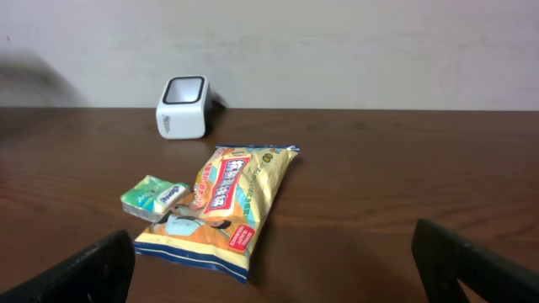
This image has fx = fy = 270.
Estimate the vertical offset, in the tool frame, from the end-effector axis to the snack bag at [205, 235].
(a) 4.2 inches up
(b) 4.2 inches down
(b) 4.2 inches down

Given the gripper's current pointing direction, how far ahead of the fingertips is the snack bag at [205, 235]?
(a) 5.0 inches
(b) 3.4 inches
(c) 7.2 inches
(a) 5.0 inches

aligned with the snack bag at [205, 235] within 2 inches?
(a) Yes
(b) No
(b) No

